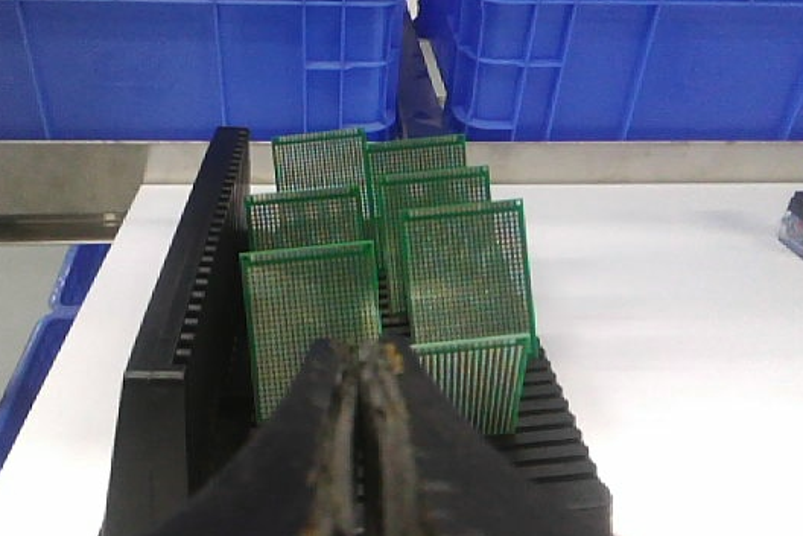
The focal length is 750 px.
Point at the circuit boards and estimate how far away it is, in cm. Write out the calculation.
Pixel: (311, 320)
Opposite edges: (249, 337), (381, 323)
Span in pixels = √((381 − 249)² + (337 − 323)²) = 133 px
Actual span ≈ 5.8 cm
Distance = focal length × actual span / span in pixels = 750 × 5.8 / 133 = 32.7 cm
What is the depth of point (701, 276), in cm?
49.3
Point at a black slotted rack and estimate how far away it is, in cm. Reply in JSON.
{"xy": [180, 328], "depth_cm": 26.8}
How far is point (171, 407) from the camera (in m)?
0.25
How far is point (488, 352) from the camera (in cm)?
29.6
